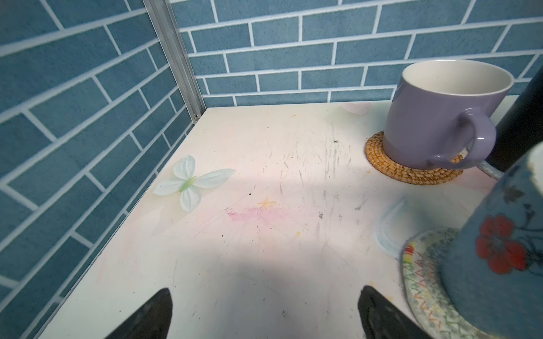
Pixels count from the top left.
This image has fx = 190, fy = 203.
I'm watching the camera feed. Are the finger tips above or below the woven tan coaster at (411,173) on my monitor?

below

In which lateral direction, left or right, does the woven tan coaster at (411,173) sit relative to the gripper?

right

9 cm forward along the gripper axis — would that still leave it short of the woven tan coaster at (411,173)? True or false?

true

